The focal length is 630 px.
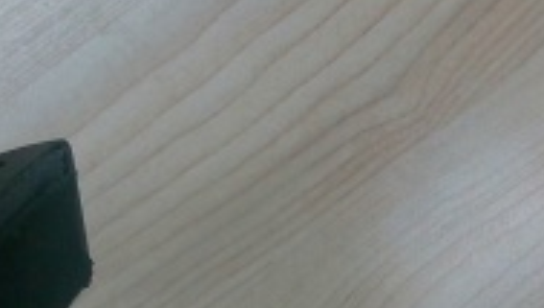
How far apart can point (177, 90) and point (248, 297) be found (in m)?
0.067

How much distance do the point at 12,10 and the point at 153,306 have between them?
9.8 centimetres

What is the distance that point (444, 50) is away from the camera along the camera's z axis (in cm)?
19.4

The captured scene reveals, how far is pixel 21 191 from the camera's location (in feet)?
0.267

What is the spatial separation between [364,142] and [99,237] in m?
0.085

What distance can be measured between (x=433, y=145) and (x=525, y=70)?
3.9cm

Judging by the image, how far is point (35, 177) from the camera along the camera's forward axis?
0.085 m

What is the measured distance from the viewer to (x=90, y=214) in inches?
7.66

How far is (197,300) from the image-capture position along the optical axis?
193mm

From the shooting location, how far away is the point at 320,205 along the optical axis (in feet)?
0.634

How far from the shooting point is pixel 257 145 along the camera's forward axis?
0.194 m

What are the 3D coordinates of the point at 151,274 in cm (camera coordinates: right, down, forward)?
(-3.6, 3.7, 19.4)

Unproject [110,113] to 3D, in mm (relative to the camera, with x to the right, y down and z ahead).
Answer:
(-47, -12, 195)

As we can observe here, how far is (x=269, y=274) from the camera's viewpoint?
19.3 cm

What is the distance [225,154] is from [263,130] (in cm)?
1.3

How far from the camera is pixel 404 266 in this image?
19.2cm

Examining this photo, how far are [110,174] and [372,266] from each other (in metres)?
0.084

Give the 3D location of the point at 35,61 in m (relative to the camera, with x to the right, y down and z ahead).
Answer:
(-0.069, -0.027, 0.196)
